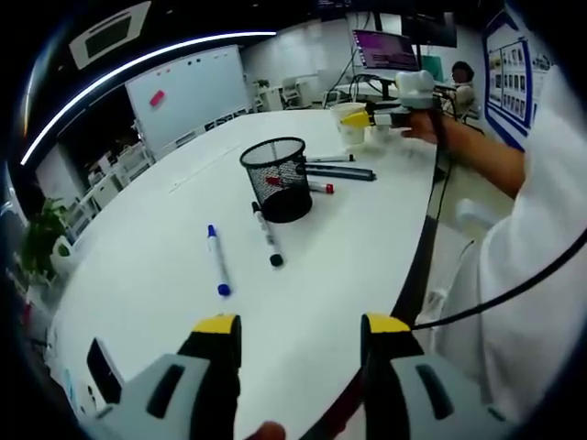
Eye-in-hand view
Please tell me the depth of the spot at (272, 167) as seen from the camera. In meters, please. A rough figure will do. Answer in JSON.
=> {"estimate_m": 0.21}
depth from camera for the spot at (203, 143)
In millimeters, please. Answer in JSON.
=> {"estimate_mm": 786}
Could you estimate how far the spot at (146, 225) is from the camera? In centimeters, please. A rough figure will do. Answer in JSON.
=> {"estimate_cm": 36}
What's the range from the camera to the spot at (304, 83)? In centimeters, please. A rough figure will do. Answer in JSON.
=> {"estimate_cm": 392}
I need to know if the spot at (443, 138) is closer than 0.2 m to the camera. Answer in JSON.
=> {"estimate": false}
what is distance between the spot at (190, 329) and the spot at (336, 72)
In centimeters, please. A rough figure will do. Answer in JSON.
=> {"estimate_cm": 301}
